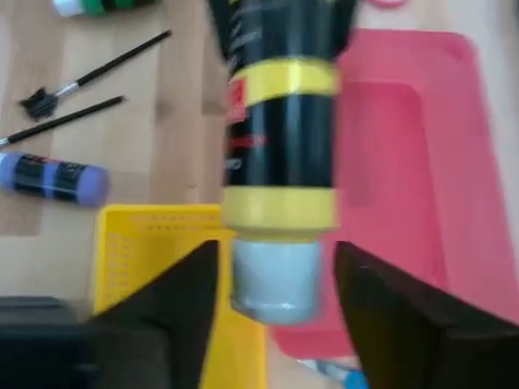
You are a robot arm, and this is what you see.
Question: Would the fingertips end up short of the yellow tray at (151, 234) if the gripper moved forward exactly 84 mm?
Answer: yes

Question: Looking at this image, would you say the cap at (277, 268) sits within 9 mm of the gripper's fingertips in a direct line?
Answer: no

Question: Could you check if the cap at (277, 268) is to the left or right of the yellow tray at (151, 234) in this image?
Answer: right

